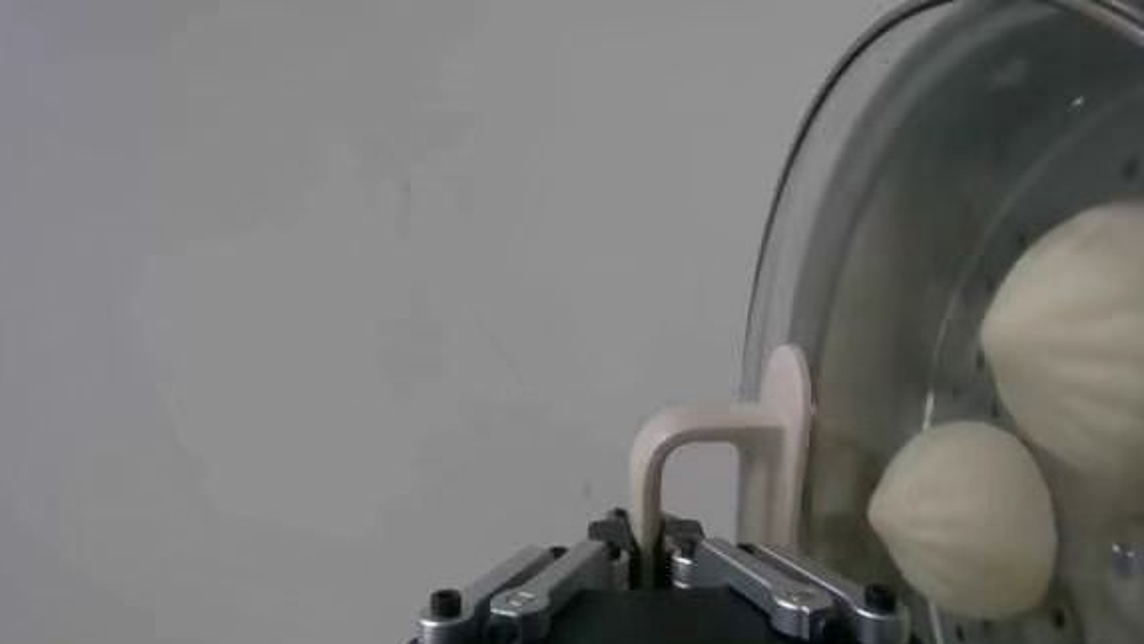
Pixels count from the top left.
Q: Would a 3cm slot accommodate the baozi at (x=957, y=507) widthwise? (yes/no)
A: No
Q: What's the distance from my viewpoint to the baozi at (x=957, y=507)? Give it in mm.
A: It's 239mm away.
